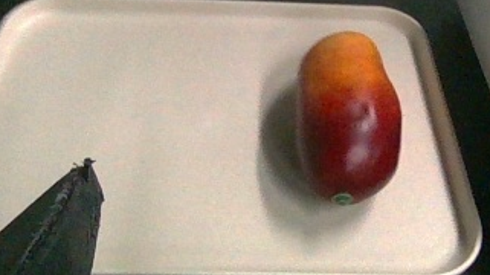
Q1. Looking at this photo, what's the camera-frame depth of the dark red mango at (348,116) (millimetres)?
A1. 319

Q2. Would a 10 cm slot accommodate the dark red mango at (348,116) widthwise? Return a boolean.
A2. True

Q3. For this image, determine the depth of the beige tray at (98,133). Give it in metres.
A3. 0.371

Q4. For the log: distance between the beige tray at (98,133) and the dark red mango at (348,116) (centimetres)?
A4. 15.7

